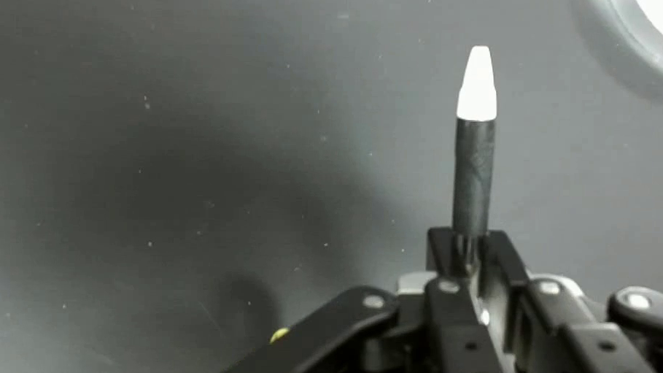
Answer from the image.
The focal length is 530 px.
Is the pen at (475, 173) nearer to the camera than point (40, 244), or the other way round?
the pen at (475, 173)
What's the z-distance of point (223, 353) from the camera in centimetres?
26.8 centimetres
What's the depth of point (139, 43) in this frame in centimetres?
28.6 centimetres
